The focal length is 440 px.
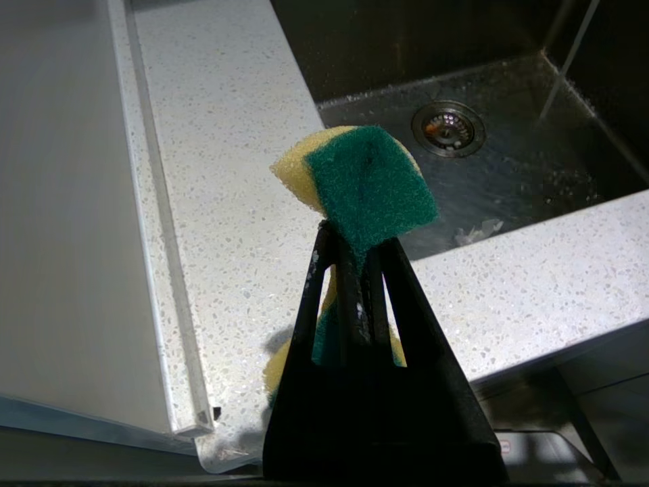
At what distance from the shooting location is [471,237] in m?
0.60

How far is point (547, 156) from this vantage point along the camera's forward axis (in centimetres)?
66.5

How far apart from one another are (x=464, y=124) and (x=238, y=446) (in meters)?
0.58

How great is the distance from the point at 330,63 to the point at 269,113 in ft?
1.04

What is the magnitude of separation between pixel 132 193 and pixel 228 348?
127 mm

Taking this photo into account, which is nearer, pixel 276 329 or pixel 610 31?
pixel 276 329

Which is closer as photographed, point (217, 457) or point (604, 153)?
point (217, 457)

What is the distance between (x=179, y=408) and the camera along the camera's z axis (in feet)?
0.82

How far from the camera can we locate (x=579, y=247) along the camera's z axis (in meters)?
0.35

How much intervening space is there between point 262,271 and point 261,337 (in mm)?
49

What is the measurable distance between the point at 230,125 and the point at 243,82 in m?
0.05

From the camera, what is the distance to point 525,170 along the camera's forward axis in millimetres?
653

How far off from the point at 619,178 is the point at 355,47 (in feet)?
1.41

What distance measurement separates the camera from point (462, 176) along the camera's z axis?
644 millimetres

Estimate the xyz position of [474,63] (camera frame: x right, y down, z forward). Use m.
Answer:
(0.248, -0.298, 0.739)

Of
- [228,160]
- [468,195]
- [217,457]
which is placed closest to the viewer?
[217,457]

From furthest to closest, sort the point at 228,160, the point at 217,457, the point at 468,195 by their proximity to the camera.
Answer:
1. the point at 468,195
2. the point at 228,160
3. the point at 217,457

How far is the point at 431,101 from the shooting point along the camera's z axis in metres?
0.71

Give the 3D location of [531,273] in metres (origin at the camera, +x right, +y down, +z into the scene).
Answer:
(0.155, 0.023, 0.332)

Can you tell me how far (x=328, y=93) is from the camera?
69.8 cm

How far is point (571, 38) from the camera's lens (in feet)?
2.32

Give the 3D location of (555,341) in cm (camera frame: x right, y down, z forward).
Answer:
(16.2, 6.9, 31.0)

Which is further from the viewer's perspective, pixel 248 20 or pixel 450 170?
pixel 450 170
